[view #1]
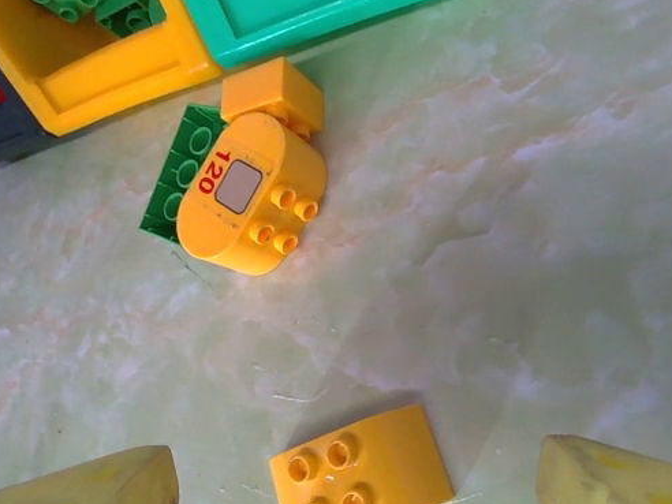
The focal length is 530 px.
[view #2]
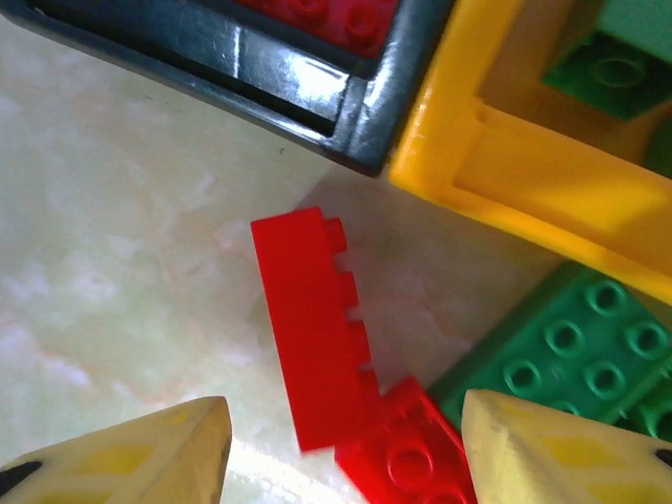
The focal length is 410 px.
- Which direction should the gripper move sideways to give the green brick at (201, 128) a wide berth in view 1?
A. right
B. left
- A
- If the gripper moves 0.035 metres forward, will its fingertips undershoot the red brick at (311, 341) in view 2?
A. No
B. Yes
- A
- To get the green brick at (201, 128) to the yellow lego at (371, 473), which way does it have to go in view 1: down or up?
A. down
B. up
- A
